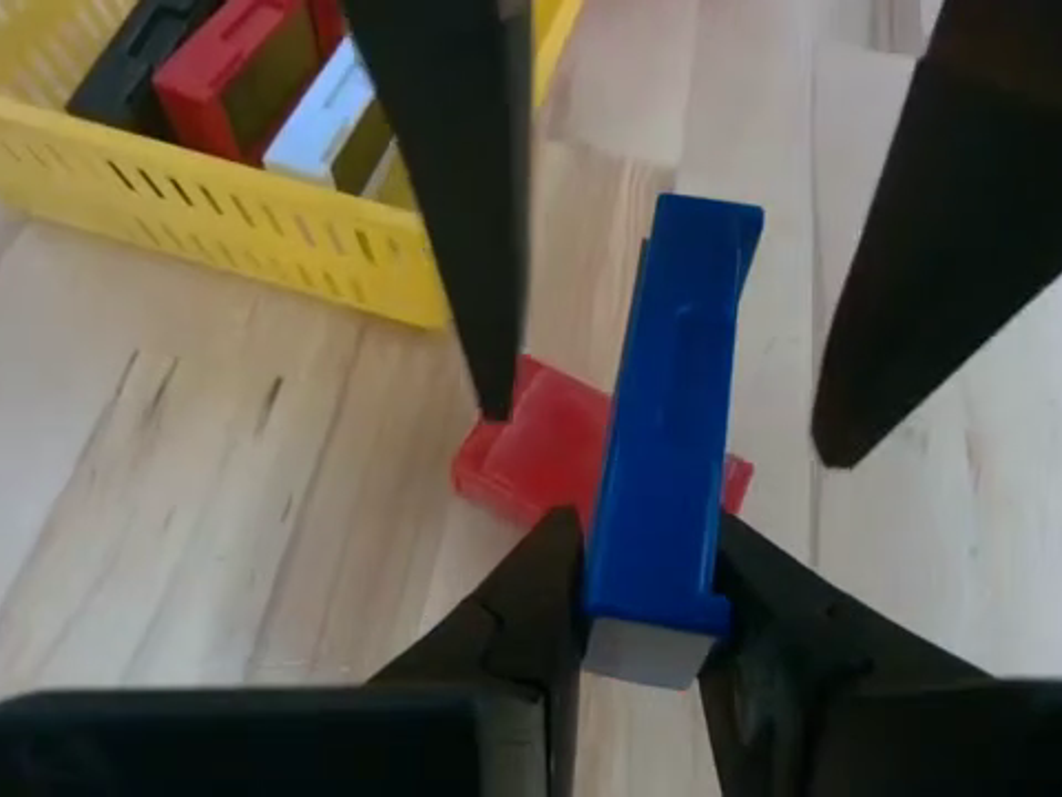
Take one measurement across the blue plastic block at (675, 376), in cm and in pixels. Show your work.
Physical size ~ 6.5 cm
Edge pixels: (650, 683), (691, 197)
Size in the image = sqrt((691 - 650)**2 + (683 - 197)**2) = 488 px
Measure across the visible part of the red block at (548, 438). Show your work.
Physical size ~ 3.6 cm
Edge pixels: (508, 519), (577, 380)
Size in the image = sqrt((577 - 508)**2 + (519 - 380)**2) = 155 px
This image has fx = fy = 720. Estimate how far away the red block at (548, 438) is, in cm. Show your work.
Distance from the camera = focal length * physical size / size in the image = 720 * 3.6 / 155 = 16.7 cm
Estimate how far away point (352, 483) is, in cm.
17.1
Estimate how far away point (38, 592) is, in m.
0.153
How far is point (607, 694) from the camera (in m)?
0.156
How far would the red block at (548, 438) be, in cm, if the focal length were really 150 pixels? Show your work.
Distance from the camera = focal length * physical size / size in the image = 150 * 3.6 / 155 = 3.5 cm
